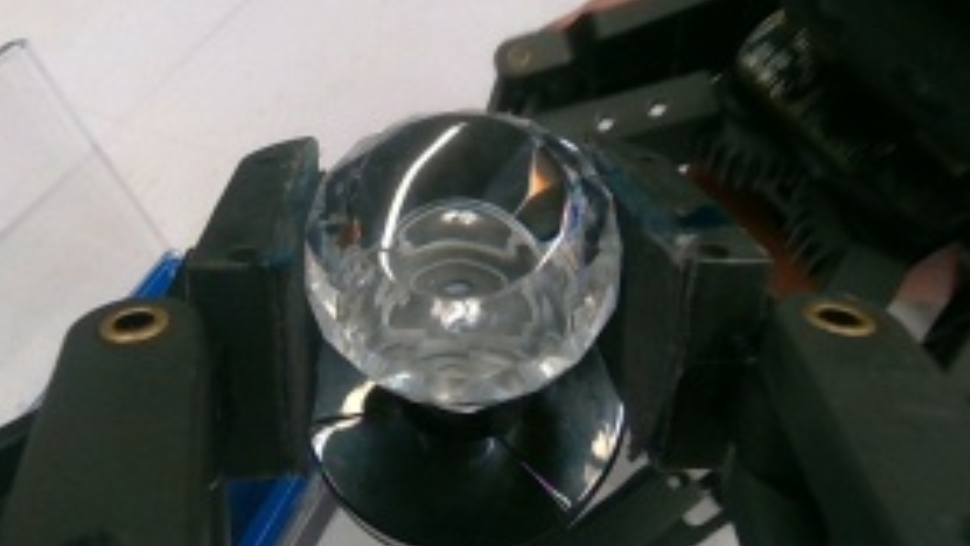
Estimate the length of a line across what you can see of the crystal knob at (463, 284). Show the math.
Real span: about 3.6 cm
Opposite edges: (463, 113), (463, 411)
Apparent span = 411 - 113 = 298 px
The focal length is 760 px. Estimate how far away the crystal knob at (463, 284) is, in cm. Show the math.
Depth = focal length * real span / apparent span = 760 * 3.6 / 298 = 9.2 cm
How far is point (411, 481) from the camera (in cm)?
10.6
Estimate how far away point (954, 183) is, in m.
0.12
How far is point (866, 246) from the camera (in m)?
0.13
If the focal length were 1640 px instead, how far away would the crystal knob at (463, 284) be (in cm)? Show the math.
Depth = focal length * real span / apparent span = 1640 * 3.6 / 298 = 19.8 cm
